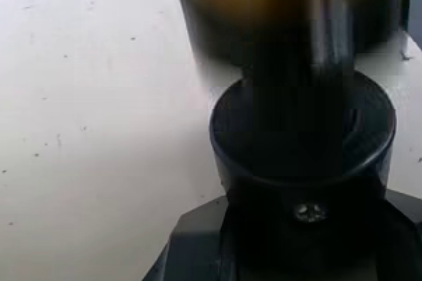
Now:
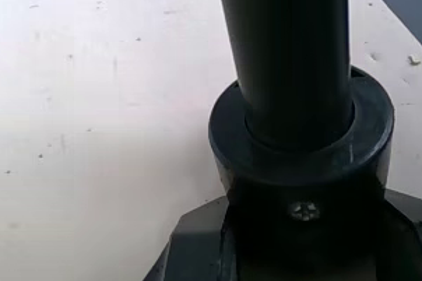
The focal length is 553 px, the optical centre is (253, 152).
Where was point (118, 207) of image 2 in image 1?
[114, 205]
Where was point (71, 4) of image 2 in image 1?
[65, 5]
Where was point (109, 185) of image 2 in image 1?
[106, 183]
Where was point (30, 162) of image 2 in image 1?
[26, 162]
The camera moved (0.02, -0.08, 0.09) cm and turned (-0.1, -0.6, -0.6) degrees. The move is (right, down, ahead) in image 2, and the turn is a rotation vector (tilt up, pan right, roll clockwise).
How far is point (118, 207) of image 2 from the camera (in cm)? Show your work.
Same point in image 1: (114, 205)
Lens distortion: small
Without the rotation = (114, 205) rotated by (0.1, 0.6, 0.6) degrees = (120, 202)
Parallax in y = 202 - 207 = -5 px, too small to triangulate
Depth ≈ 10.2 cm
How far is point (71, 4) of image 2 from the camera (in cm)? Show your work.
Same point in image 1: (65, 5)
Lens distortion: small
Without the rotation = (65, 5) rotated by (0.1, 0.6, 0.6) degrees = (73, 3)
Parallax in x = 73 - 71 = 2 px, too small to triangulate
Depth ≈ 14.0 cm
